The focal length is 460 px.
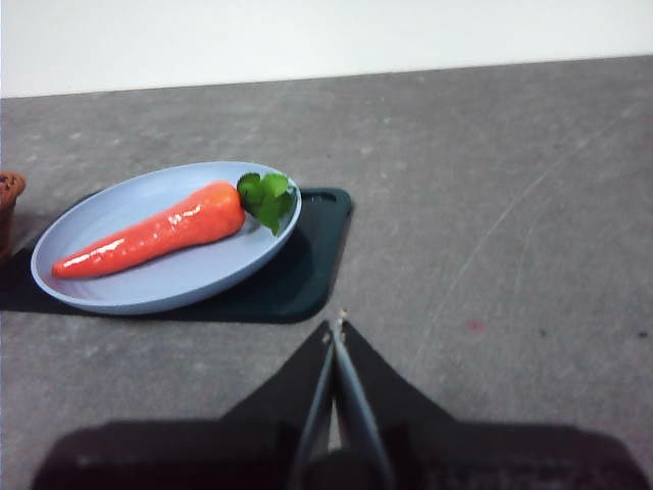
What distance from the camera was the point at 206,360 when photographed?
0.276 m

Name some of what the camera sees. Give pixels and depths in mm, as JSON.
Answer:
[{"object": "plate", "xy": [113, 291], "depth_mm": 324}]

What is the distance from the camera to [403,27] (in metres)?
0.663

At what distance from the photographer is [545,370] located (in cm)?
24.3

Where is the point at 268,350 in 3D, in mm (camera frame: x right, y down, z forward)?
(-40, 65, 277)

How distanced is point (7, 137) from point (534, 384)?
74.0 centimetres

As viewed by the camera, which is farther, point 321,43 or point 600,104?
point 321,43

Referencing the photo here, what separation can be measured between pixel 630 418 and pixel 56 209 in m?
0.491

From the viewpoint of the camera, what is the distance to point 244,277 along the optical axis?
0.304 meters

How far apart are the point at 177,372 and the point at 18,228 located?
274 millimetres

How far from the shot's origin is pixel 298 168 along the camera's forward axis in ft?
1.545

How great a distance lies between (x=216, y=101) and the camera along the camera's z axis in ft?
2.239

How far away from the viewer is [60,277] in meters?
0.323

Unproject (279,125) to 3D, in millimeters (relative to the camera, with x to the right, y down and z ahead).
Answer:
(-70, -149, 577)

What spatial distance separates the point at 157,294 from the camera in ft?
1.041

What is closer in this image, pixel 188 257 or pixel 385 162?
pixel 188 257

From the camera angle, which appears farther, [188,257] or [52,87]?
[52,87]

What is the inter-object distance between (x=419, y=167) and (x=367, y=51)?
0.330 metres
